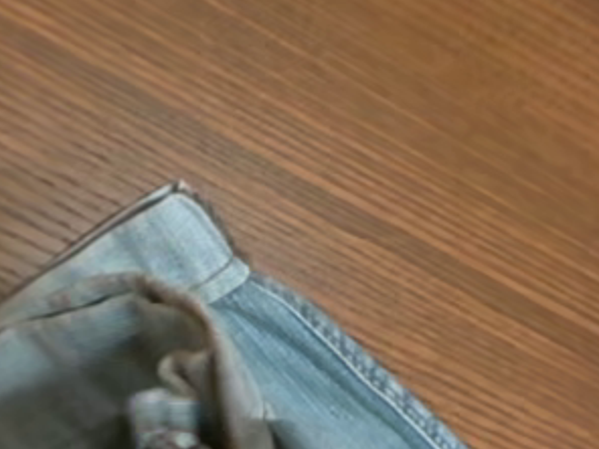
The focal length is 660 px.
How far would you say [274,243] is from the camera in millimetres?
224

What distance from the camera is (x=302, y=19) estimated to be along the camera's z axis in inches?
9.82

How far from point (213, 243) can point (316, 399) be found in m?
0.061

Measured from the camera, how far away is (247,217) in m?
0.222

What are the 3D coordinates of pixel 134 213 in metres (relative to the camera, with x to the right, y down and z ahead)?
(-0.052, -0.003, 0.202)

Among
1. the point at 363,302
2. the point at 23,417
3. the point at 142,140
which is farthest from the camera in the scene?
the point at 363,302

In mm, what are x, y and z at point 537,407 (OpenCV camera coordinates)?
(89, 70, 265)

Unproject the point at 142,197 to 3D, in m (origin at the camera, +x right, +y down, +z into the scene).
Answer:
(-0.050, -0.009, 0.205)

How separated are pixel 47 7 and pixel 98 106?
0.119 ft

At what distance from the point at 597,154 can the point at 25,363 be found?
258 millimetres

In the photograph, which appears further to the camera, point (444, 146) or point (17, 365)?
point (444, 146)

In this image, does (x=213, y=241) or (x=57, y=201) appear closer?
(x=57, y=201)

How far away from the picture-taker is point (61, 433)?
0.177 metres

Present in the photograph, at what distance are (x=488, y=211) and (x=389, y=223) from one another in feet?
0.160

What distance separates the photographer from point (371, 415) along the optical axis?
22.7 cm

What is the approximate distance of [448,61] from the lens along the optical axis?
11.05 inches

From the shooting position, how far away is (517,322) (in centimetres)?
26.9

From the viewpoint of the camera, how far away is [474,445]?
0.812 feet

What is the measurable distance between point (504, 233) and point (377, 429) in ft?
0.322

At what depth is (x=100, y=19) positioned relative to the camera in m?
0.210

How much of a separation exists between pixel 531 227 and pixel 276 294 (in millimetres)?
121

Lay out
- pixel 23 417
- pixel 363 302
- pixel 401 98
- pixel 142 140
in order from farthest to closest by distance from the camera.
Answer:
pixel 401 98 > pixel 363 302 > pixel 142 140 > pixel 23 417
